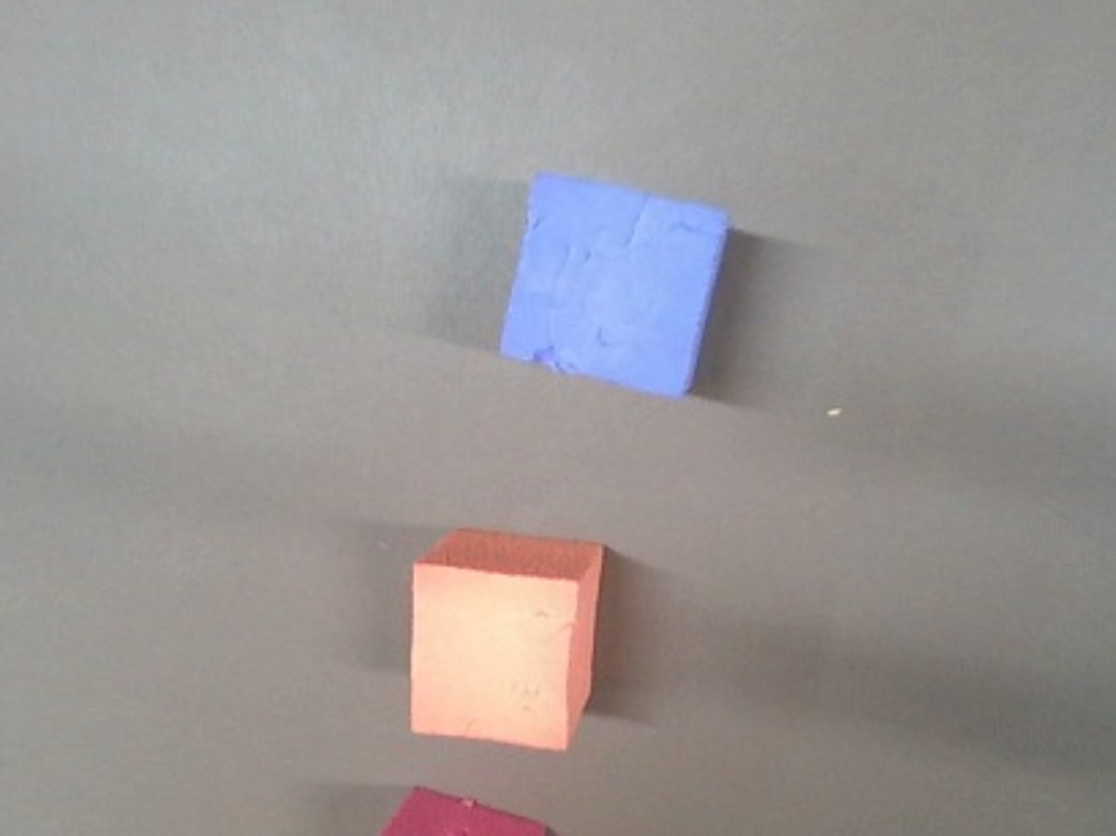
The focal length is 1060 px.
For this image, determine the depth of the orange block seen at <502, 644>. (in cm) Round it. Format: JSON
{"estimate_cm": 36}
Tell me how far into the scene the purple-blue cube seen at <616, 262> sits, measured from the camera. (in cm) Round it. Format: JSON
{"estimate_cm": 33}
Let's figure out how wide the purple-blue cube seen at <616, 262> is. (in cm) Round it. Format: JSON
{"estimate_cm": 6}
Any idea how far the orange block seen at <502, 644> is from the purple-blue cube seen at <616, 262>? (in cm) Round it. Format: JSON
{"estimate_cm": 13}
